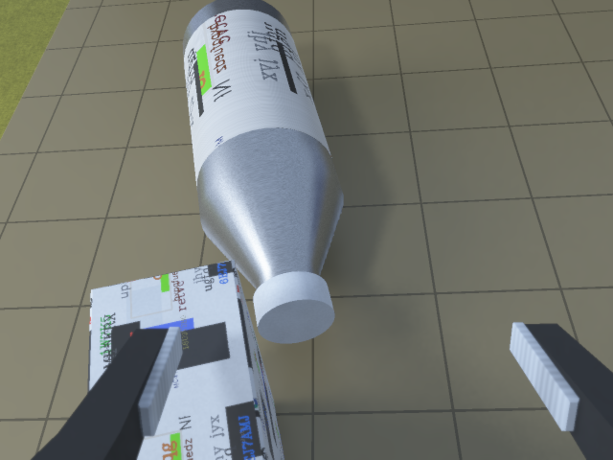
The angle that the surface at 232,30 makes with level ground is 3 degrees.
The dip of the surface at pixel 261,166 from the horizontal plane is 27 degrees.
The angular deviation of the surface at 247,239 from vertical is 43 degrees.
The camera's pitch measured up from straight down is 40 degrees.
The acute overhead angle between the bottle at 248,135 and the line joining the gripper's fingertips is 80 degrees.
